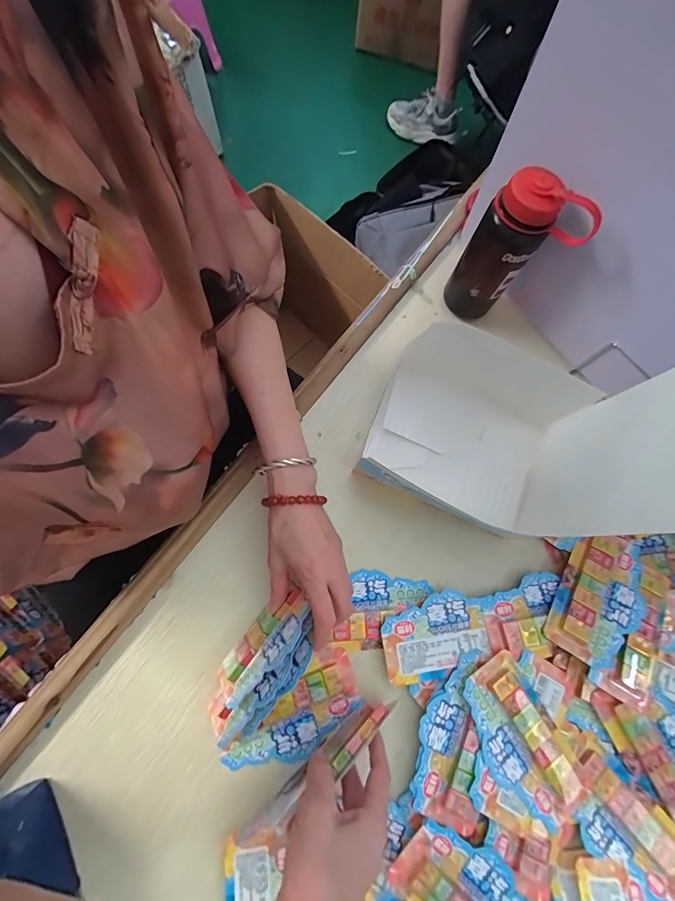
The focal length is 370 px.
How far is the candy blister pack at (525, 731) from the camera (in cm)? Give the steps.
Opposite edges: (473, 674), (564, 822)
True span ≈ 16.7 cm
Span in the image = sqrt((564 - 473)^2 + (822 - 674)^2) = 174 px
Depth = focal length * true span / span in the image = 370 * 16.7 / 174 = 35.5 cm
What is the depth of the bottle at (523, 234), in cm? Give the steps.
Opposite edges: (445, 304), (591, 199)
True span ≈ 20.3 cm
Span in the image = sqrt((591 - 445)^2 + (304 - 199)^2) = 180 px
Depth = focal length * true span / span in the image = 370 * 20.3 / 180 = 41.7 cm
